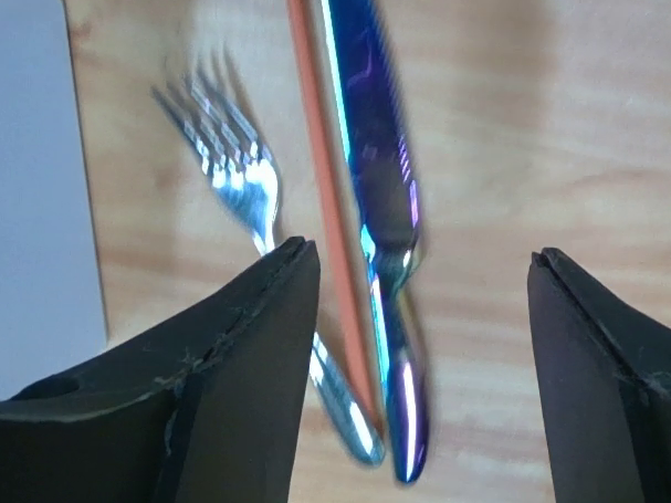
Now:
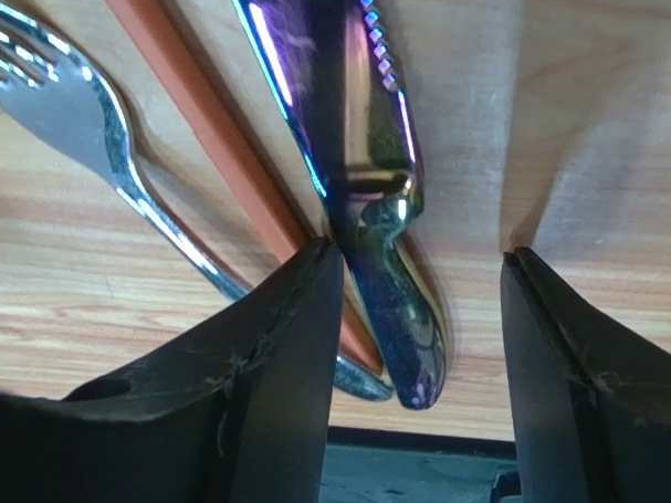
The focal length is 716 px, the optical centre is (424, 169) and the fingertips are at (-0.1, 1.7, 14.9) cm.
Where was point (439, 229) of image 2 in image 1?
[432, 291]
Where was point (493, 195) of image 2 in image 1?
[462, 264]
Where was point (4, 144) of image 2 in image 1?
[200, 215]
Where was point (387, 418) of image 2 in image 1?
out of view
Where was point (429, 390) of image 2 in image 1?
[417, 456]
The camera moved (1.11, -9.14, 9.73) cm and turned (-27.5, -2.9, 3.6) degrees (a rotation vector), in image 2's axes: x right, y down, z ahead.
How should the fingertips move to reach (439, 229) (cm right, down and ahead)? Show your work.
Same point in image 1: (432, 291)
Lens distortion: small
Corrected for the turn = (432, 291) rotated by (27.5, 2.9, -3.6) degrees = (467, -63)
Parallax in y = -63 - 229 = -292 px
Pixels from centre = -63 - 169 = -232 px
Depth = (focal length × move down - pixels from centre × move ahead) / parallax = (716 × (-9.14) - (-232) × 9.73) / (-292) = (-6544.24 - (-2257.36)) / (-292) = -4286.88 / (-292) = 14.7 cm
Right of the camera = (x - centre x) × depth / focal length = (439 - 424) × 14.7 / 716 = 0.3 cm
Down from the camera = (y - centre y) × depth / focal length = (229 - 169) × 14.7 / 716 = 1.2 cm
Offset = (right, down, depth) - fingertips = (0.3, 1.2, 14.7) - (-0.1, 1.7, 14.9) = (0.4, -0.5, -0.2) cm
Between the fingers? yes
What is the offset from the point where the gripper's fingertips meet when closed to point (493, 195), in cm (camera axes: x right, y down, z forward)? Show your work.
Same point in image 1: (462, 264)
Lens distortion: small
Corrected for the turn = (462, 264) rotated by (27.5, 2.9, -3.6) degrees = (497, -95)
Parallax in y = -95 - 195 = -290 px
Pixels from centre = -95 - 169 = -264 px
Depth = (focal length × move down - pixels from centre × move ahead) / parallax = (716 × (-9.14) - (-264) × 9.73) / (-290) = (-6544.24 - (-2568.72)) / (-290) = -3975.52 / (-290) = 13.7 cm
Right of the camera = (x - centre x) × depth / focal length = (493 - 424) × 13.7 / 716 = 1.3 cm
Down from the camera = (y - centre y) × depth / focal length = (195 - 169) × 13.7 / 716 = 0.5 cm
Offset = (right, down, depth) - fingertips = (1.3, 0.5, 13.7) - (-0.1, 1.7, 14.9) = (1.4, -1.2, -1.2) cm
Between the fingers? maybe
